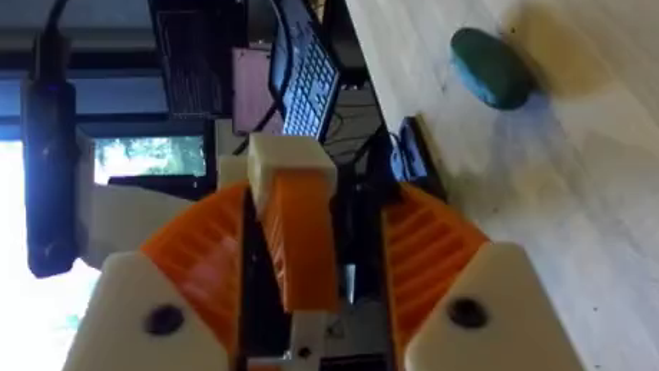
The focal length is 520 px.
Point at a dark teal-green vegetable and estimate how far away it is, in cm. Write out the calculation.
Location: (493, 69)
Opposite edges: (468, 89), (510, 47)
Size in pixels = √((510 - 468)² + (89 - 47)²) = 59 px
Real size ≈ 3.6 cm
Depth = focal length · real size / size in pixels = 520 · 3.6 / 59 = 31.7 cm
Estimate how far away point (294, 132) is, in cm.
121.7
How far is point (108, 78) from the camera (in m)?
4.17
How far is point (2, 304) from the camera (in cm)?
324.6
